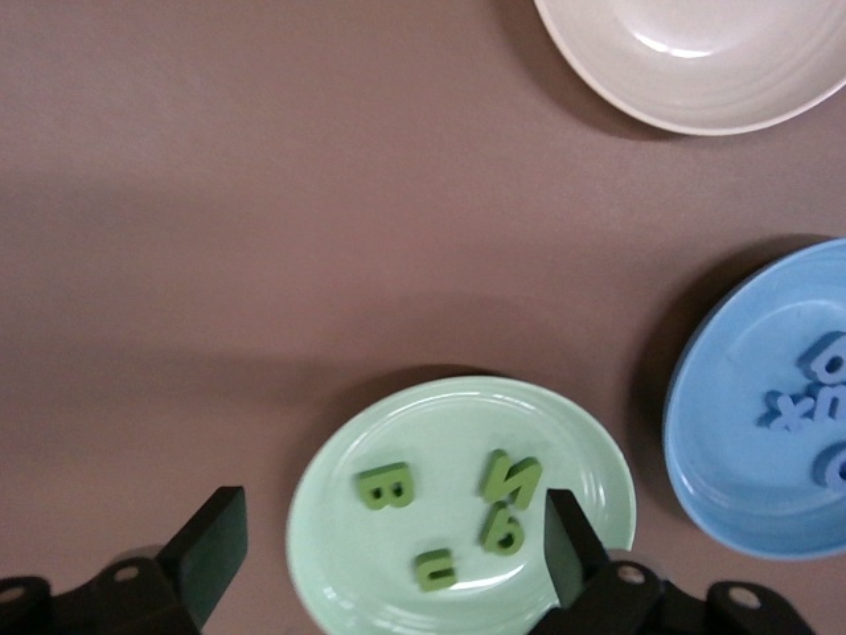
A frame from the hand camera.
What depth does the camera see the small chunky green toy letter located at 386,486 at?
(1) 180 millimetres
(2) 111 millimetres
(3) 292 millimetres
3
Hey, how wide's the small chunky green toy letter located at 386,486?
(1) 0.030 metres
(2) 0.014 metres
1
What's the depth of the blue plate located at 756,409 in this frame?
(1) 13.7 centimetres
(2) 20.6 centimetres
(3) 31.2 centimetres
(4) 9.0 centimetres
3
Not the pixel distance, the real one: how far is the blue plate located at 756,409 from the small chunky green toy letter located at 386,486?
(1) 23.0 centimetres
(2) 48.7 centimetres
1
